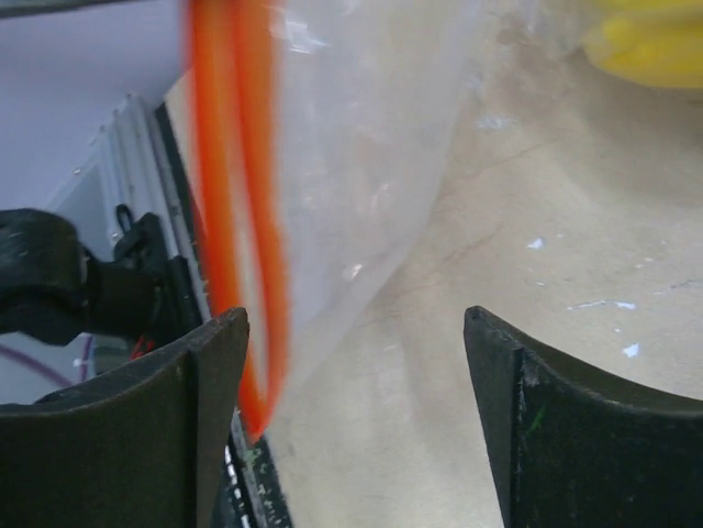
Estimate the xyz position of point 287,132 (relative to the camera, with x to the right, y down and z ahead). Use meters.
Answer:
(-0.061, -0.116, 0.364)

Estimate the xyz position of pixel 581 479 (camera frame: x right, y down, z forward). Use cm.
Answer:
(3.7, 3.5, 7.0)

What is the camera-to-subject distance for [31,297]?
0.29 meters

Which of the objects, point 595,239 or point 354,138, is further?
point 354,138

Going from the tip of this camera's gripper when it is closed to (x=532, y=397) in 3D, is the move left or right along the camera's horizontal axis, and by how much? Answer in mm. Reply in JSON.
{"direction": "right", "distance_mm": 38}

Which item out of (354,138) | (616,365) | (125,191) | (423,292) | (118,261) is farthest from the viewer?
(125,191)

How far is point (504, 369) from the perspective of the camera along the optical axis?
10.7cm

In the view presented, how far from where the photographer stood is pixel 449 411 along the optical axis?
0.24 meters

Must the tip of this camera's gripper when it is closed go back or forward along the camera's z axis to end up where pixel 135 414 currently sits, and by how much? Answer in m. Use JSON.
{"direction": "back", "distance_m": 0.076}

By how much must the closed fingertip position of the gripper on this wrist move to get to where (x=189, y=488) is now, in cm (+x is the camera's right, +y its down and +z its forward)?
(-3.7, 3.4, -5.2)

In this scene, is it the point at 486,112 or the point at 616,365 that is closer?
the point at 616,365

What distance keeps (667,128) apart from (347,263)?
0.20 meters

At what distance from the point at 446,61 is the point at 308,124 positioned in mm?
120

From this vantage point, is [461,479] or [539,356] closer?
[539,356]

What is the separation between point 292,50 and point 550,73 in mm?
205

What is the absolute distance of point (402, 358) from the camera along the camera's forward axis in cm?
26.9

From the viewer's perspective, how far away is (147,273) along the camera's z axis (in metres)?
0.40

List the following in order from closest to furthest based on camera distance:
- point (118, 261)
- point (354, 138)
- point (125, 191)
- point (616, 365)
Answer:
point (616, 365) → point (354, 138) → point (118, 261) → point (125, 191)

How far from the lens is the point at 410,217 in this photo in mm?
289

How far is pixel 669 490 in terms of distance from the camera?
55 millimetres

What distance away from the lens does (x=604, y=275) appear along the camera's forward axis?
8.63 inches

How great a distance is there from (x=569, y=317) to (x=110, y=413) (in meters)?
0.22

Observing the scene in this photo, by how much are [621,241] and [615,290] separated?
0.03 metres

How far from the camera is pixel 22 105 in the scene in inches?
19.43

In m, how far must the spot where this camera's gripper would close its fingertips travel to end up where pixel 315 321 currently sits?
0.17

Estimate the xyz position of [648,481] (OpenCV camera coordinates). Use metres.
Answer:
(0.039, 0.028, 0.057)
